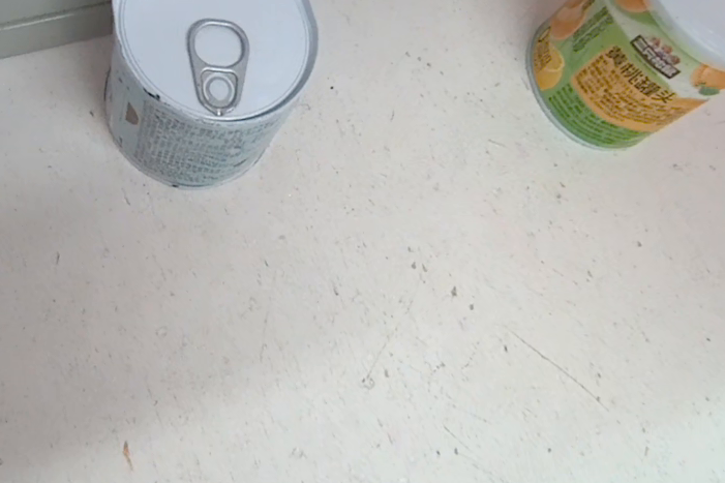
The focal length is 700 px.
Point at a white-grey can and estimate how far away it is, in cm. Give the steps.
Pixel: (213, 11)
Endpoints: (112, 51), (312, 64)
Apparent size = √((312 - 112)² + (64 - 51)²) = 200 px
Physical size ≈ 7.0 cm
Depth = focal length × physical size / apparent size = 700 × 7.0 / 200 = 24.5 cm
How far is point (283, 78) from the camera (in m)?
0.247
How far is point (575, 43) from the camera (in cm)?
31.8
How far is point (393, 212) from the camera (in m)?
0.306
